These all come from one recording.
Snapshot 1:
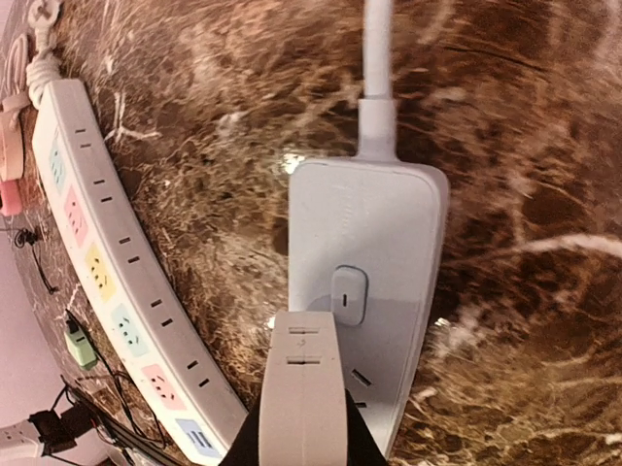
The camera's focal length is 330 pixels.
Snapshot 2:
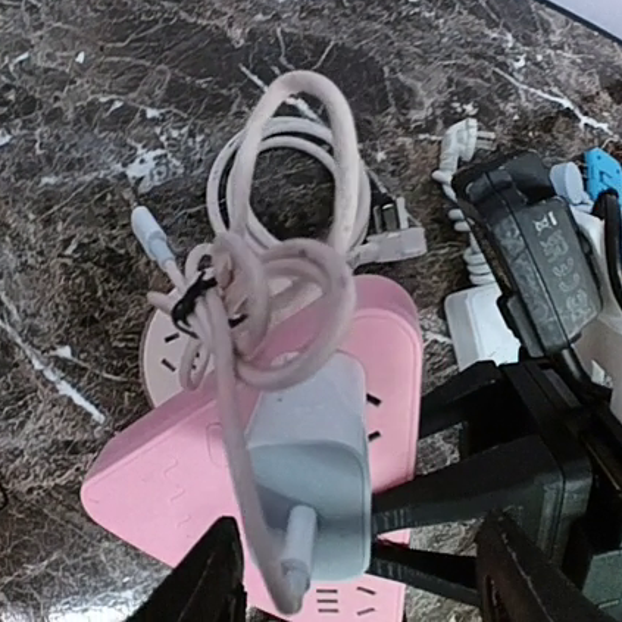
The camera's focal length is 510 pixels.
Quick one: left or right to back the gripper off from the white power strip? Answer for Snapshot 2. left
